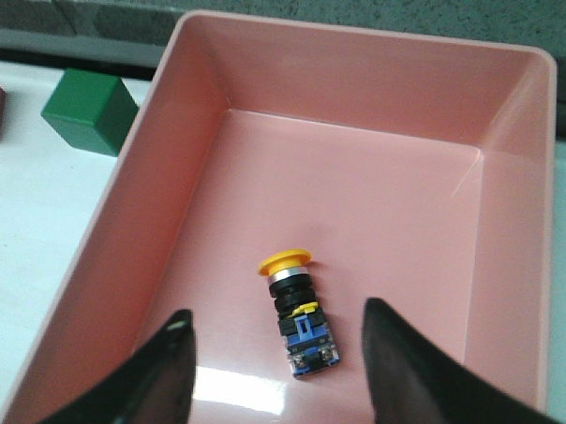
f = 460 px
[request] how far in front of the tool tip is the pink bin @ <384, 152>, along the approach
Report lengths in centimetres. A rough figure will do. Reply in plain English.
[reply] Depth-wise, along the approach, the pink bin @ <384, 152> lies in front of the fingers by 27 cm.
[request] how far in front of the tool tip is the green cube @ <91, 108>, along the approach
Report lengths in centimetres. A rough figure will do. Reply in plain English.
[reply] Depth-wise, along the approach, the green cube @ <91, 108> lies in front of the fingers by 27 cm.
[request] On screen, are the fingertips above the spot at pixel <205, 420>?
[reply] Yes.
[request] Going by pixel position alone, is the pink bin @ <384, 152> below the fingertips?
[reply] No.
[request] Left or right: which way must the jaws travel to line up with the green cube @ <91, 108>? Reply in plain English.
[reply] Measured against the claw, the green cube @ <91, 108> lies left.
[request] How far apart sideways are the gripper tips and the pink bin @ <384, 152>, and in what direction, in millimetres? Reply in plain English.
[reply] I need to move sideways to line up with the pink bin @ <384, 152>, and the move is 83 mm right.
